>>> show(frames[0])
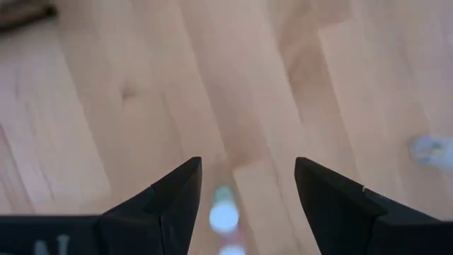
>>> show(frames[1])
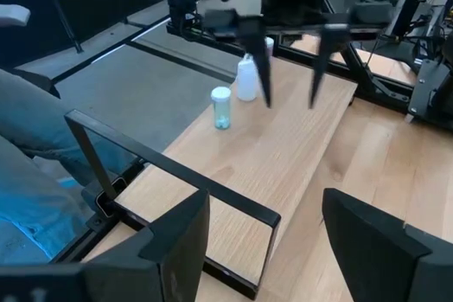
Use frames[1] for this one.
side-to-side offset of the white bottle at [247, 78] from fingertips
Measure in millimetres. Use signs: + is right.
-13

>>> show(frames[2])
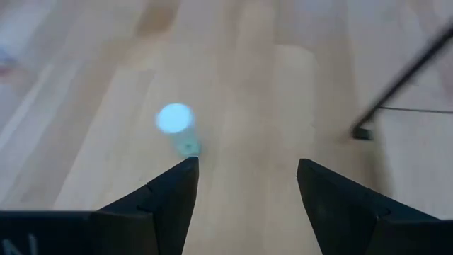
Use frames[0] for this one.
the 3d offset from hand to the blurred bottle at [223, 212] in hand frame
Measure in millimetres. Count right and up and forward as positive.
(-15, -91, +72)

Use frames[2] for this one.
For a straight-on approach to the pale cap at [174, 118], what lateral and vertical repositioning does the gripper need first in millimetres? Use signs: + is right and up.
(-52, +3)

